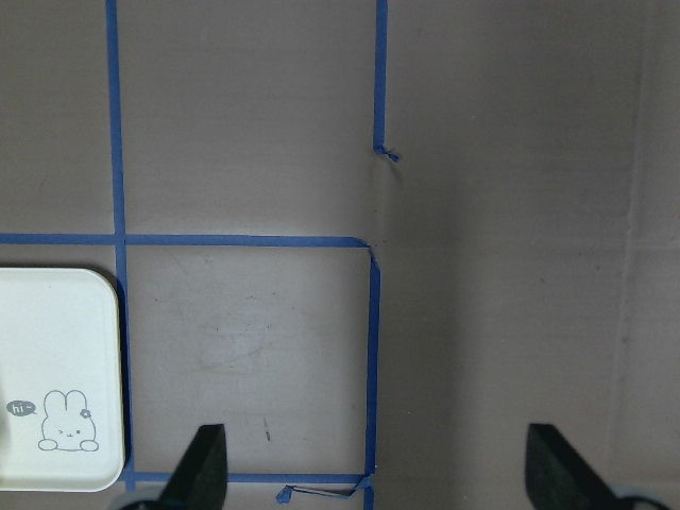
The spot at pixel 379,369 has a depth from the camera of 48 cm.
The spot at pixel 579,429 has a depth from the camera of 49 cm.
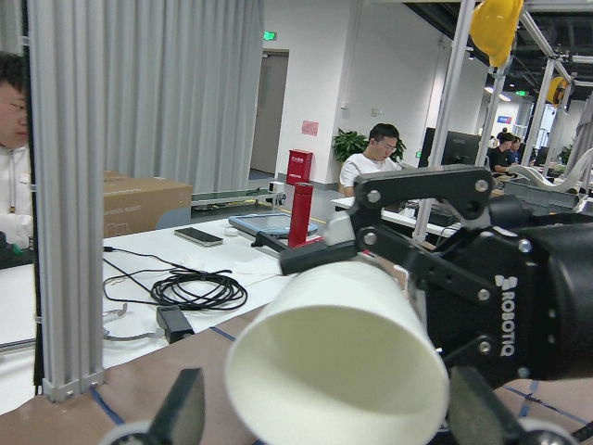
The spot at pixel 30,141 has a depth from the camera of 45 cm.
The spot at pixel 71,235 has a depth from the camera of 48 cm.
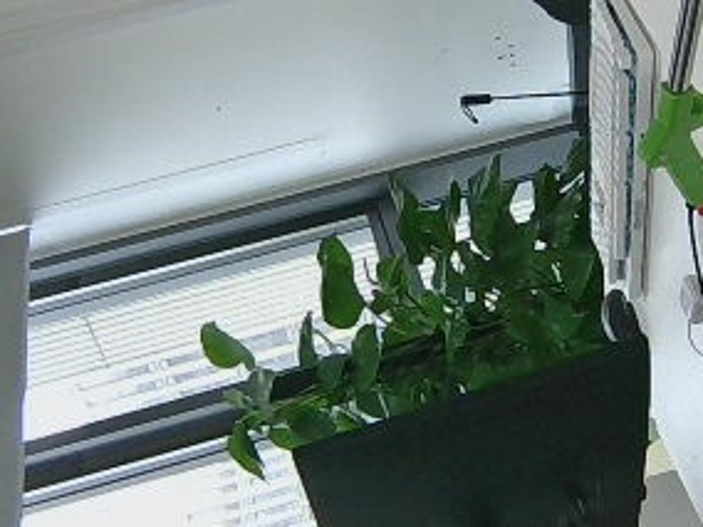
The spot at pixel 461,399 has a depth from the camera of 95 cm.
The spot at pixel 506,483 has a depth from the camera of 105 cm.
